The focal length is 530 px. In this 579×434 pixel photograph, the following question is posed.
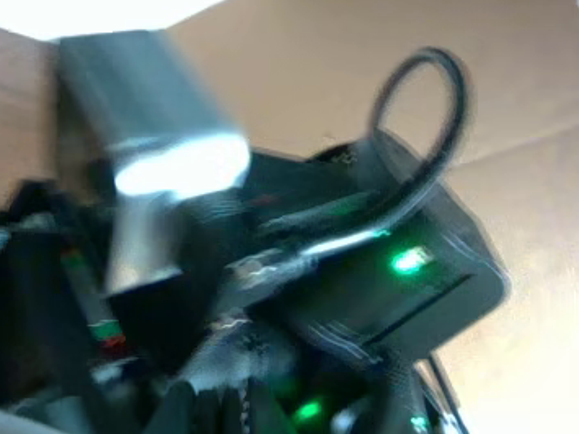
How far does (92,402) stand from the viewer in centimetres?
11.8

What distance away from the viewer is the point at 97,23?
0.824 m

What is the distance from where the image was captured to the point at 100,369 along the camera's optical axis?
0.416 feet

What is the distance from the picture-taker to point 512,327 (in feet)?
2.922

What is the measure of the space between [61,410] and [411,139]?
83.3cm

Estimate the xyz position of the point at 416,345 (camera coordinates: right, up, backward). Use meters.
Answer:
(0.043, -0.044, -0.190)

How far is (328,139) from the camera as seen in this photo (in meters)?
0.916

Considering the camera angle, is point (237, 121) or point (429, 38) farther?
point (237, 121)

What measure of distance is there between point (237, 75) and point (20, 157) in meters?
0.411

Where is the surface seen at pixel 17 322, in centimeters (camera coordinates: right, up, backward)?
(-7.0, -2.7, -12.7)

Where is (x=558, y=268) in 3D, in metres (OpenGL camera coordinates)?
(0.411, -0.080, -0.873)

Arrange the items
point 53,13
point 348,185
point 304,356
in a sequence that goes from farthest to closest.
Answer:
1. point 53,13
2. point 304,356
3. point 348,185

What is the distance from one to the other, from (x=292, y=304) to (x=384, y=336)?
0.111ft

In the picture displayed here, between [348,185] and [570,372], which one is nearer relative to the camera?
[348,185]

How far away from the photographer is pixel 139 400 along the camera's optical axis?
13.3cm

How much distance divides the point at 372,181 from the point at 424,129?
750mm

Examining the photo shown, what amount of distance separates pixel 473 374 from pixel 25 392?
0.891 m

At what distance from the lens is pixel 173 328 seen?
0.148m

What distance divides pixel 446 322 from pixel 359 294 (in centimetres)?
3.3

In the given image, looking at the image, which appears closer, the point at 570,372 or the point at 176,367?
the point at 176,367

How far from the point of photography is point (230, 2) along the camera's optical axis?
0.924 metres

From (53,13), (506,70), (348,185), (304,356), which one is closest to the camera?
(348,185)

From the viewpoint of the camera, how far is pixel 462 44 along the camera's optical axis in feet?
2.836
